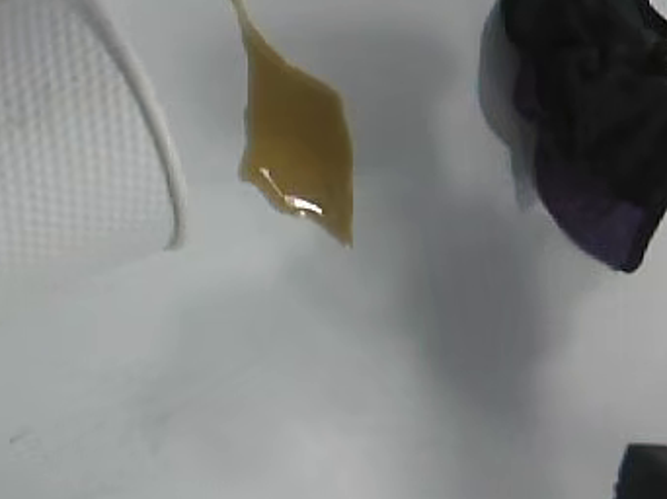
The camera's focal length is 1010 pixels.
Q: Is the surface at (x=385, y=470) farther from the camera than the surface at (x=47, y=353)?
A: Yes
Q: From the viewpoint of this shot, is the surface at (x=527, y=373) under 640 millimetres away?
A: Yes
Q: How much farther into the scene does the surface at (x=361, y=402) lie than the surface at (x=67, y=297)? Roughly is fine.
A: About 53 millimetres
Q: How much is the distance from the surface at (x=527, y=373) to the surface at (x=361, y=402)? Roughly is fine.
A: About 78 millimetres
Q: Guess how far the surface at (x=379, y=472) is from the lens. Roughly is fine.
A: About 373 millimetres
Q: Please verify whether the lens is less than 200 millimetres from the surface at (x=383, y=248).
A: No
